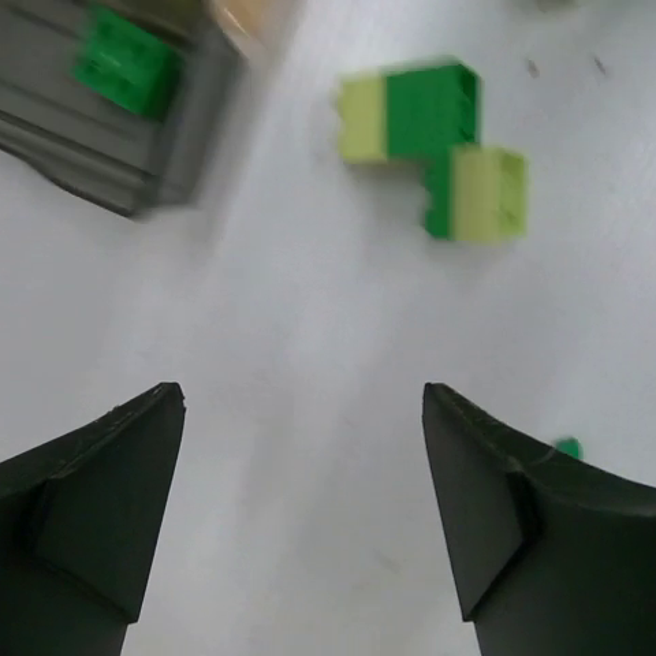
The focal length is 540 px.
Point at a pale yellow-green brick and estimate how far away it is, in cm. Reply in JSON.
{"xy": [362, 94], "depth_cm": 20.7}
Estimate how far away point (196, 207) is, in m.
0.256
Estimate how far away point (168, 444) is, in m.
0.137
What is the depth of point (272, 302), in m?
0.263
